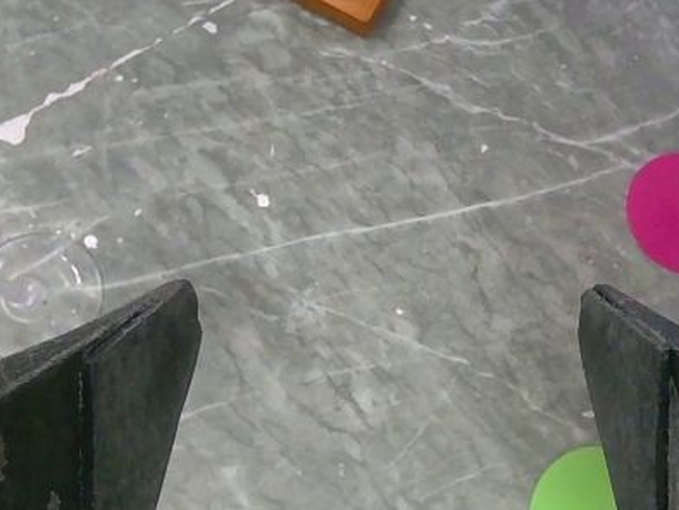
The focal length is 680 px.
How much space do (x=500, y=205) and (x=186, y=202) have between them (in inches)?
6.97

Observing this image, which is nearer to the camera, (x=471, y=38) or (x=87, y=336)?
(x=87, y=336)

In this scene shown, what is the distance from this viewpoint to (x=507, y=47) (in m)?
0.40

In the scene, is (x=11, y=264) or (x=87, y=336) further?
(x=11, y=264)

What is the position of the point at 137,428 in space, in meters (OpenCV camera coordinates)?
(-0.033, 0.029, 0.119)

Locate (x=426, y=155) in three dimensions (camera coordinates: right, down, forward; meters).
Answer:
(0.051, -0.058, 0.390)

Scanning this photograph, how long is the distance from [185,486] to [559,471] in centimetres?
19.4

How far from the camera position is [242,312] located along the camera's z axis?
0.38m

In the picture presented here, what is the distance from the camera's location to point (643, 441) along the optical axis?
108mm

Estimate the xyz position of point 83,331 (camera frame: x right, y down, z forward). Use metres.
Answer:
(-0.041, 0.012, 0.115)

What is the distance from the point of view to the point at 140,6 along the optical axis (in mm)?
408

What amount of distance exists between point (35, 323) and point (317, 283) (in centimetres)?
14.9

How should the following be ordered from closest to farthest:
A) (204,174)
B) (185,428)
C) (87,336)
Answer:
(87,336)
(185,428)
(204,174)

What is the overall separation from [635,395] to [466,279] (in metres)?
0.27

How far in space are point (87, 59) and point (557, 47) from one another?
0.920 feet

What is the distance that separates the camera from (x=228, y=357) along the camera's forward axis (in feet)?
1.22

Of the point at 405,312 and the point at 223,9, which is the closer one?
the point at 405,312

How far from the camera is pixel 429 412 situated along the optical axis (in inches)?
14.34

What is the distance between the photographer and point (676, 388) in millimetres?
94

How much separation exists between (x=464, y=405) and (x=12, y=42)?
1.080 feet

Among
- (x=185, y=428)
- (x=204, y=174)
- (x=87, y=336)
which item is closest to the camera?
(x=87, y=336)

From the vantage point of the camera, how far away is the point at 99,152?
0.39m

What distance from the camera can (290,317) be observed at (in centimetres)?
37.4
